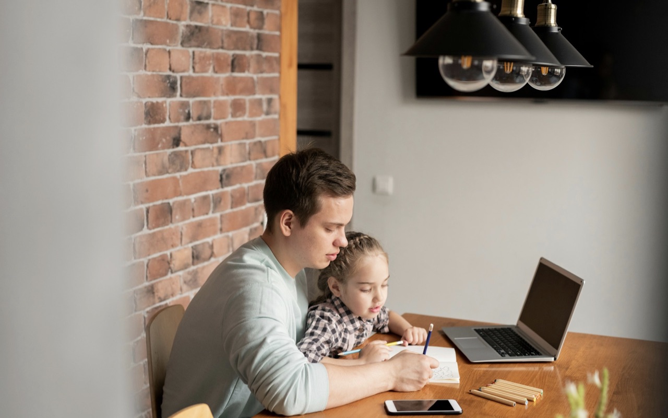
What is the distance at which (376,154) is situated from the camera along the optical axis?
3.37 meters

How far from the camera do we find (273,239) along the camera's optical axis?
1.59 metres

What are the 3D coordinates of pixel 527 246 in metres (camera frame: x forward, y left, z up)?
(3.15, -0.95, -0.18)

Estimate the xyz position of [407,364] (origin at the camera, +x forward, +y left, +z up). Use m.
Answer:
(1.45, -0.17, -0.35)

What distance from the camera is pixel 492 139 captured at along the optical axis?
3160 millimetres

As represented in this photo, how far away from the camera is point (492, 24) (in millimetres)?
1090

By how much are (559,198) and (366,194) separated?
37.8 inches

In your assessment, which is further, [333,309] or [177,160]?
[177,160]

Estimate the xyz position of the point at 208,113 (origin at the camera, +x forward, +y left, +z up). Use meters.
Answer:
(2.40, 0.47, 0.35)

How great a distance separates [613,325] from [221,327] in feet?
7.44

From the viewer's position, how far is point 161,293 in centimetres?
222

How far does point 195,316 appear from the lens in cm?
151

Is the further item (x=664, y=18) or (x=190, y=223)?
(x=664, y=18)

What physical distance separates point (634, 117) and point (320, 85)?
163 cm

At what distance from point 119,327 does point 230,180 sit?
2.35 m

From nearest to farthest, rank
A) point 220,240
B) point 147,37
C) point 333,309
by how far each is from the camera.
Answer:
point 333,309 < point 147,37 < point 220,240

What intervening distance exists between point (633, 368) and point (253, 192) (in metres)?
1.61

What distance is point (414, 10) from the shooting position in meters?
3.22

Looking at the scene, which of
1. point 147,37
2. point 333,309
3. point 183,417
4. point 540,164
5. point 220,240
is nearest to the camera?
point 183,417

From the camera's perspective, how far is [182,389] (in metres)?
1.51

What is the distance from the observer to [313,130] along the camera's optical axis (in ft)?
12.0

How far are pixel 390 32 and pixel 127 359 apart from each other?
10.5ft

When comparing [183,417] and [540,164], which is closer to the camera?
[183,417]
